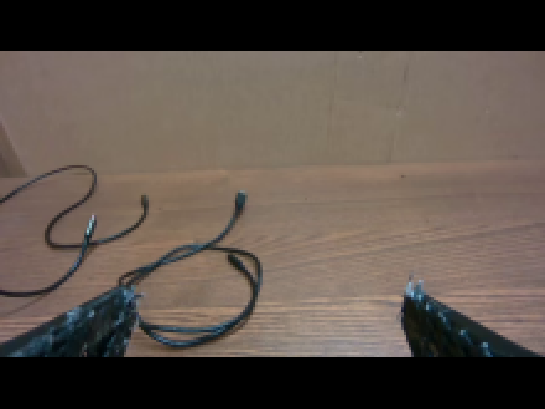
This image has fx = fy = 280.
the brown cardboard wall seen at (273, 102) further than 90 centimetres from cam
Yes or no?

No

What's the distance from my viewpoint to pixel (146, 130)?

56.9 centimetres

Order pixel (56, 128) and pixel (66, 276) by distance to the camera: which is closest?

Pixel (66, 276)

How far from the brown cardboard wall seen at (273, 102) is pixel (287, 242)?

31.1 centimetres

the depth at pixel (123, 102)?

53.9 centimetres

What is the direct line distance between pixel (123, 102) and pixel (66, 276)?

35.7 centimetres

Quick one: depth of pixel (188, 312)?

29.1 centimetres

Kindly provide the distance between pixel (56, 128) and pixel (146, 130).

17.7 centimetres

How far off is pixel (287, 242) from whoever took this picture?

38.9 centimetres

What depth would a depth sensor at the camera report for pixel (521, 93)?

57.7 centimetres

